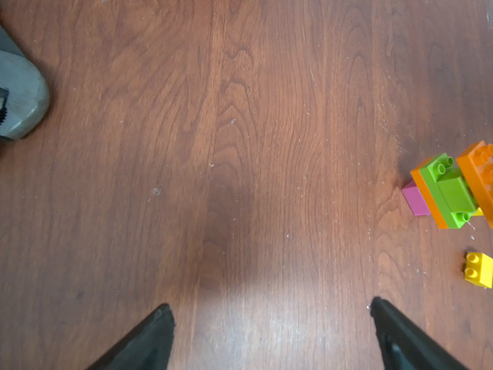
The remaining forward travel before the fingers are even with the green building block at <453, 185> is four inches.
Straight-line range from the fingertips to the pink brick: eight inches.
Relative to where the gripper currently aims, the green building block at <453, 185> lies seven inches to the right and zero inches up.
